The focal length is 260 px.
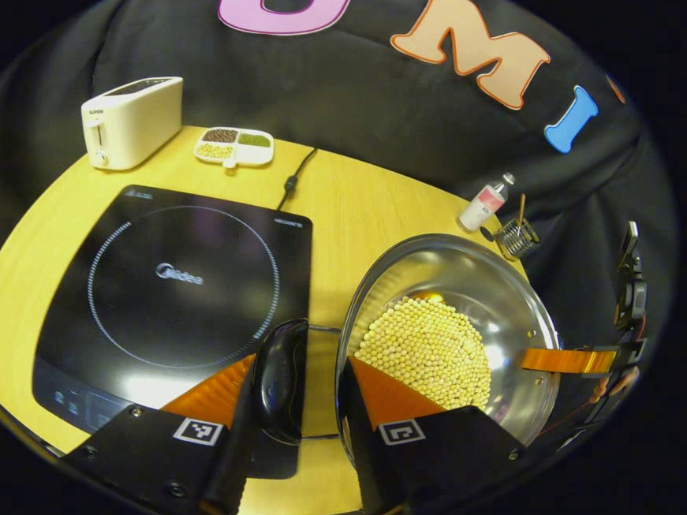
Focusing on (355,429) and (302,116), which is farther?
(302,116)

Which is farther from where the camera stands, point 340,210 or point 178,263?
point 340,210

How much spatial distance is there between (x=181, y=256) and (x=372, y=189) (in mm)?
408

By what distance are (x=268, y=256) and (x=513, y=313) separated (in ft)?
0.90

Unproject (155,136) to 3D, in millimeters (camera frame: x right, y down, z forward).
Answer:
(-332, -257, 315)

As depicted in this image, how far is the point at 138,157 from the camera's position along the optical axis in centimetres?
29.3

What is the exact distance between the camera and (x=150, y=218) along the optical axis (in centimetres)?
21.7

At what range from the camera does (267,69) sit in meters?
0.35

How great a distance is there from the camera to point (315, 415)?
0.647 feet

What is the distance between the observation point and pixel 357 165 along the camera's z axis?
1.835 feet

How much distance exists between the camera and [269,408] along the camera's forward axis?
0.09 meters

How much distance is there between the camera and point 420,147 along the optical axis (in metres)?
0.53

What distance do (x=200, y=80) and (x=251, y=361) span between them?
1.954 ft

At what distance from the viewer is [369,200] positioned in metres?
0.48

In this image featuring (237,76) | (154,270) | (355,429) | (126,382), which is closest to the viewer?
(355,429)

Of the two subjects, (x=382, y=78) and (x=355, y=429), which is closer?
(x=355, y=429)

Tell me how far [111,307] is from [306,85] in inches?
20.95

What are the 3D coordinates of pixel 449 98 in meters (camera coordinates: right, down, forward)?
(0.250, -0.382, 0.408)

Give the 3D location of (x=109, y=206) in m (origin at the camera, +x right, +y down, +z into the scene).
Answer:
(-0.278, -0.072, 0.199)

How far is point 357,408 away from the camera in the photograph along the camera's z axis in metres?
0.09

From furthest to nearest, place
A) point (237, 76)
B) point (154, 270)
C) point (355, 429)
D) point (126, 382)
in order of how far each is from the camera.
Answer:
point (237, 76) → point (154, 270) → point (126, 382) → point (355, 429)

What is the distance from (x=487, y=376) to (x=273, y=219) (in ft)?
1.03

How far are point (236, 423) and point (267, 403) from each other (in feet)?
0.08
